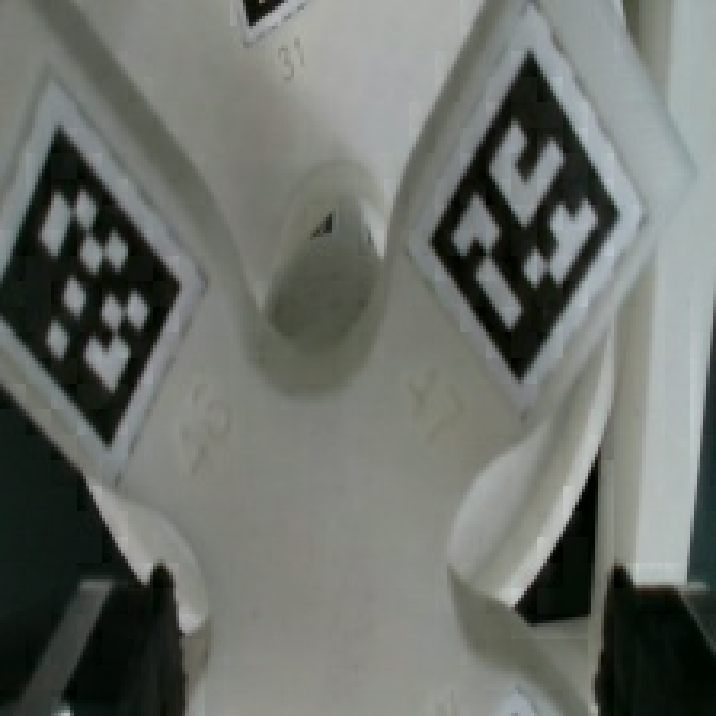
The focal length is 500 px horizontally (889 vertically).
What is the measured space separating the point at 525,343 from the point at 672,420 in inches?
4.92

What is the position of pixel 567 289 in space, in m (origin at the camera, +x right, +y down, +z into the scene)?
(0.030, -0.005, 0.074)

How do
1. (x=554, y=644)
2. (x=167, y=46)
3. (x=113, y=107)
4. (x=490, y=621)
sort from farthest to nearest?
(x=554, y=644) > (x=167, y=46) > (x=490, y=621) > (x=113, y=107)

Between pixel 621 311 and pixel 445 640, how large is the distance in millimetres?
125

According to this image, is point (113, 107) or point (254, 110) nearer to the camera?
point (113, 107)

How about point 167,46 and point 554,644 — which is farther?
point 554,644

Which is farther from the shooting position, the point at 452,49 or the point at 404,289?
the point at 452,49

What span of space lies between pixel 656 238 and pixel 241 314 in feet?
0.202

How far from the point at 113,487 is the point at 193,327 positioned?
0.021m

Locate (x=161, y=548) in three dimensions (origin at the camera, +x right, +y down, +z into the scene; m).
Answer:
(-0.079, 0.043, 0.198)

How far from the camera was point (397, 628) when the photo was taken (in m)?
0.087

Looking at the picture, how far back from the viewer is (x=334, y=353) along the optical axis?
83 millimetres

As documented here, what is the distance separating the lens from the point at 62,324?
0.076 meters

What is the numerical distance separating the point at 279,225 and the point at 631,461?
0.136m

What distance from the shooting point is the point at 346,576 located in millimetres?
85

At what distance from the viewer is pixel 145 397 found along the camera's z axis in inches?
3.08

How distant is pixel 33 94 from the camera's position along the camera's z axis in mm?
68

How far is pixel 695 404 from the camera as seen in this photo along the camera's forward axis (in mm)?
169

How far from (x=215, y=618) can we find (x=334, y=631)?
2.0cm

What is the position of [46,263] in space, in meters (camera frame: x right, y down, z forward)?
(-0.046, -0.007, 0.074)

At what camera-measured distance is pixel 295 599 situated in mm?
86

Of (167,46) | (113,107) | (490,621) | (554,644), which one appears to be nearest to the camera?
(113,107)

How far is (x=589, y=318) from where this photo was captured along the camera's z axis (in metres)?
0.075
